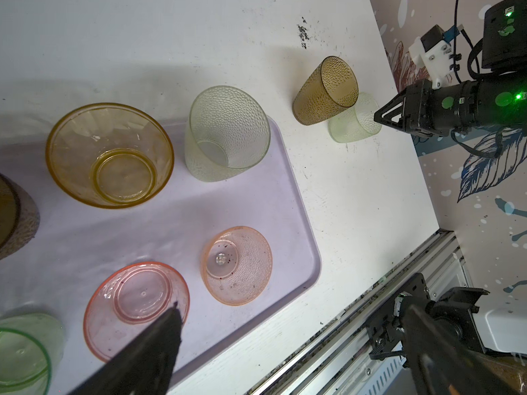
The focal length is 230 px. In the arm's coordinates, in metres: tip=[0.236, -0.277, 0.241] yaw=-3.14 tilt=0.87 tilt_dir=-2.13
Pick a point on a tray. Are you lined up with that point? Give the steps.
Tray: pixel (87, 241)
Going straight down, the gripper lands at: (206, 279)
Offset right in the image ≈ -0.102 m
Offset up in the image ≈ 0.033 m
Image right, in the arm's axes = (cos(yaw), sin(yaw)) = (cos(-3.14), sin(-3.14)) = (-1.000, -0.002)
Image up, in the arm's axes = (-sin(yaw), cos(yaw)) = (0.002, -1.000)
Move = offset right × image right + offset up × image up = -0.102 × (-1.000, -0.002) + 0.033 × (0.002, -1.000) = (0.102, -0.033) m
Target = tip + move = (0.236, -0.277) + (0.102, -0.033) = (0.338, -0.310) m
Length of the move = √(0.102² + (-0.033)²) = 0.107 m
Lined up (within 0.02 m)? 0.107 ≥ 0.02, so no
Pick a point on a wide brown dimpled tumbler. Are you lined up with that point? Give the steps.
Wide brown dimpled tumbler: pixel (316, 95)
Going straight down, the gripper lands at: (206, 279)
Offset right in the image ≈ 0.138 m
Offset up in the image ≈ 0.231 m
Image right, in the arm's axes = (cos(yaw), sin(yaw)) = (cos(-3.14), sin(-3.14)) = (-1.000, -0.002)
Image up, in the arm's axes = (-sin(yaw), cos(yaw)) = (0.002, -1.000)
Move = offset right × image right + offset up × image up = 0.138 × (-1.000, -0.002) + 0.231 × (0.002, -1.000) = (-0.138, -0.231) m
Target = tip + move = (0.236, -0.277) + (-0.138, -0.231) = (0.098, -0.508) m
Length of the move = √((-0.138)² + (-0.231)²) = 0.269 m
Lined up (within 0.02 m)? 0.269 ≥ 0.02, so no
